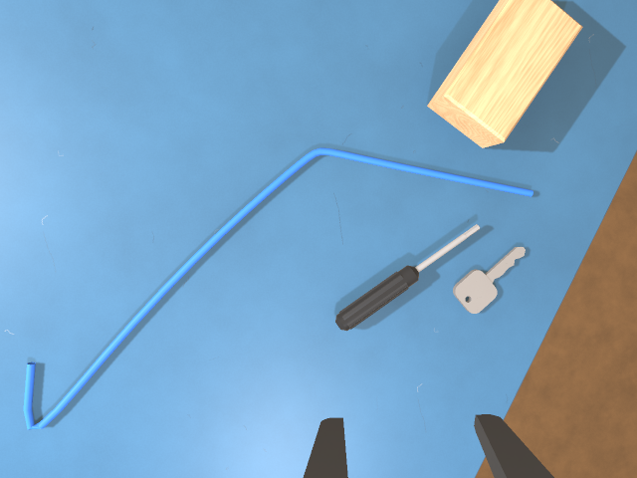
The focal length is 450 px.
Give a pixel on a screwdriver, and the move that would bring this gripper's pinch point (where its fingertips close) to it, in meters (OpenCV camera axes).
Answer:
(390,288), offset (0.018, -0.020, 0.143)

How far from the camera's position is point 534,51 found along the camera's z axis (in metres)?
0.244

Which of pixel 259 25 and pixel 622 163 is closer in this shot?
pixel 259 25

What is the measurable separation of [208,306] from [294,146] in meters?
0.104

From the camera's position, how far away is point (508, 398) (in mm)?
288

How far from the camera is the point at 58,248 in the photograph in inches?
9.87

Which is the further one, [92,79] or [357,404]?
[357,404]

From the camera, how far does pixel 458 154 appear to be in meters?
0.273

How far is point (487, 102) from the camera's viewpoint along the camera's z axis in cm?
24.3

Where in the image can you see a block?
[504, 69]

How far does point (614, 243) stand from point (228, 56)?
116.5 centimetres

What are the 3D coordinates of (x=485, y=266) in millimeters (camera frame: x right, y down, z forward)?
(103, 17, 280)

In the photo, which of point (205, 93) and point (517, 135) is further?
point (517, 135)

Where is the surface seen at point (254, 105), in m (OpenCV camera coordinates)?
(-0.036, -0.076, 0.257)

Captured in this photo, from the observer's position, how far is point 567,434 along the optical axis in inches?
44.82

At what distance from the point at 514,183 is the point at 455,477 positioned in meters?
0.188

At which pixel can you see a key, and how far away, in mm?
[483, 283], 277 mm

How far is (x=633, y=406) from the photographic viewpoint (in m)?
1.154

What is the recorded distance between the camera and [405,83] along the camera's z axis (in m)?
0.266

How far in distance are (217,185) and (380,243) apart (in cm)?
10.1
